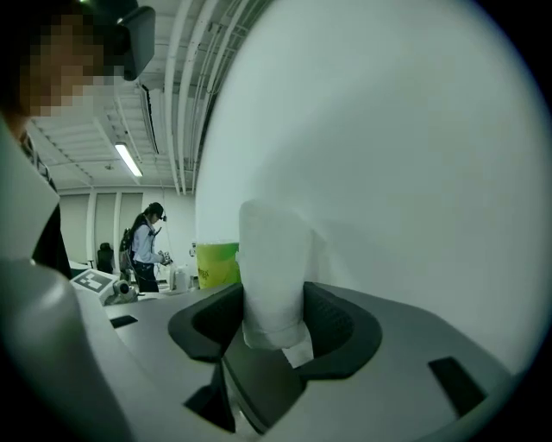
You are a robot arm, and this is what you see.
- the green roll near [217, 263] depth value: 156 millimeters
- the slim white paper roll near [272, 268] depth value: 90 millimeters
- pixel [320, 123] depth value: 103 millimeters
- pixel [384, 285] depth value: 65 millimeters
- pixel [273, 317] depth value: 77 millimeters
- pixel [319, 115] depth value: 102 millimeters
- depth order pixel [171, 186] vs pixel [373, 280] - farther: Pixel [171, 186]
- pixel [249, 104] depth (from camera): 243 millimeters
